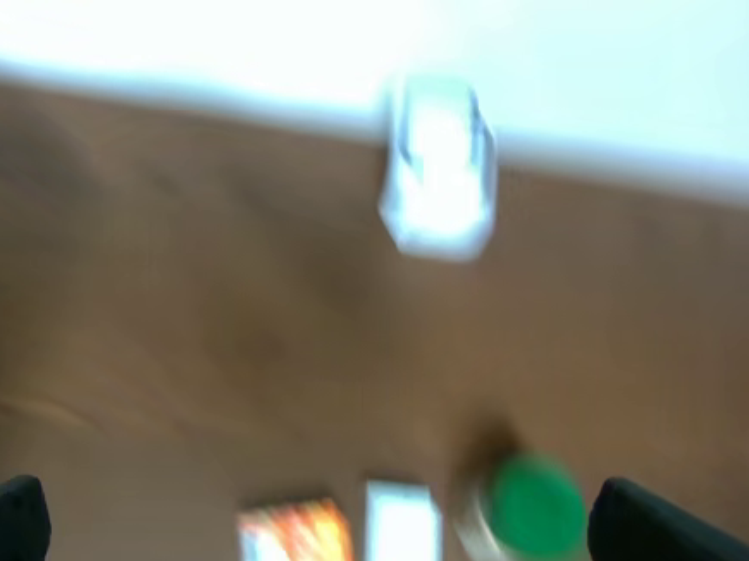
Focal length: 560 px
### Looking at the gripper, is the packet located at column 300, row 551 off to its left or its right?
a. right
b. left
b

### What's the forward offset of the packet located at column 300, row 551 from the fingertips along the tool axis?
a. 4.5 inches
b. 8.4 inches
b

